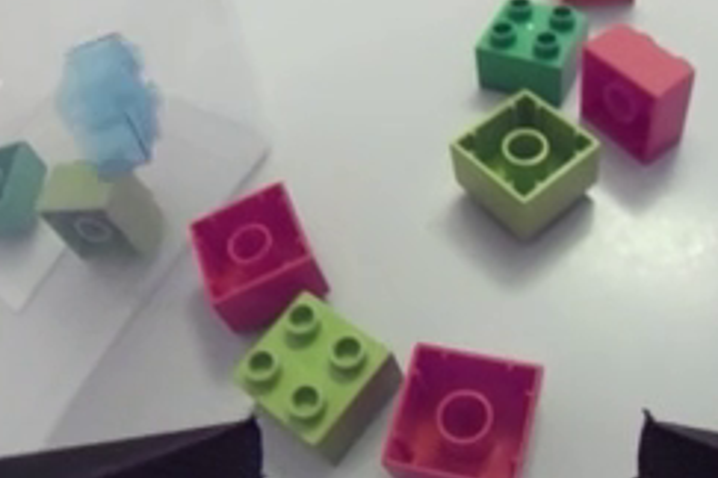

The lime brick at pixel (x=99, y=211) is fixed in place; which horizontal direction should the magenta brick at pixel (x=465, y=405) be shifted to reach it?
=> Left.
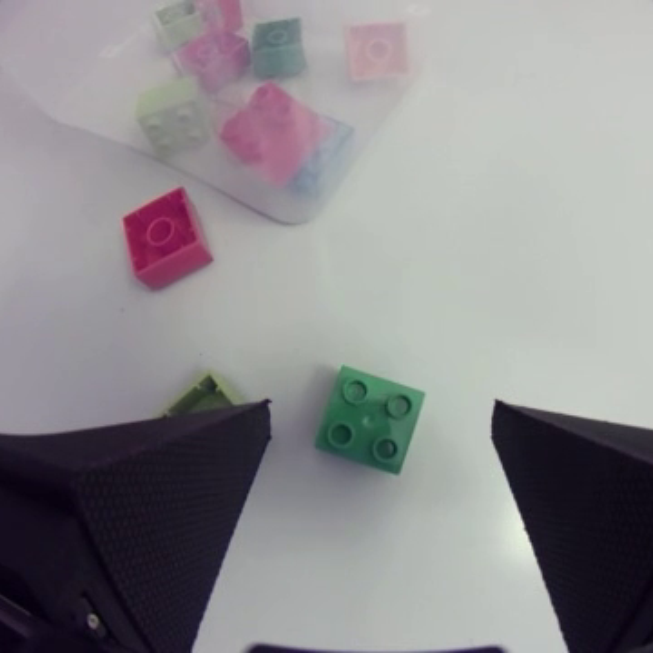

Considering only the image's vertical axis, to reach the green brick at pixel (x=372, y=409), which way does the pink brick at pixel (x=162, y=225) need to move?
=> Down.
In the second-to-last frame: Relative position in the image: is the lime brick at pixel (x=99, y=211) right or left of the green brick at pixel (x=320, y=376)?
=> Left.
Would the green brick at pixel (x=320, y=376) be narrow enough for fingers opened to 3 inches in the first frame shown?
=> Yes.
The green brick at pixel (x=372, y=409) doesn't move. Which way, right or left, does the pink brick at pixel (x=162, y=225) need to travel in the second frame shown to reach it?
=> Right.
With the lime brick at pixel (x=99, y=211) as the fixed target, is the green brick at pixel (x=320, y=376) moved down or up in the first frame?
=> Up.
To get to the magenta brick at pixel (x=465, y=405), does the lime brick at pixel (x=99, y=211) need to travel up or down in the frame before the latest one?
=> Down.
